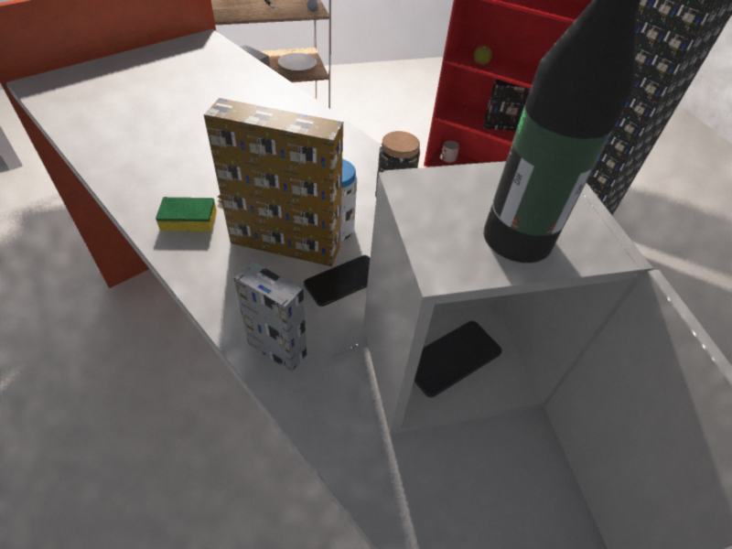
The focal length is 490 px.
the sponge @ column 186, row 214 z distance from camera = 37.1 inches.
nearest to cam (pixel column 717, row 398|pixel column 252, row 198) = Pixel column 717, row 398.
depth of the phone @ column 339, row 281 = 35.0 inches.
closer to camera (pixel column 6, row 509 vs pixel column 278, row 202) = Pixel column 278, row 202.
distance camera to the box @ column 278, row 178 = 31.2 inches.
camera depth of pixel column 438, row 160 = 102.1 inches.
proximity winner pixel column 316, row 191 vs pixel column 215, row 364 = Pixel column 316, row 191.
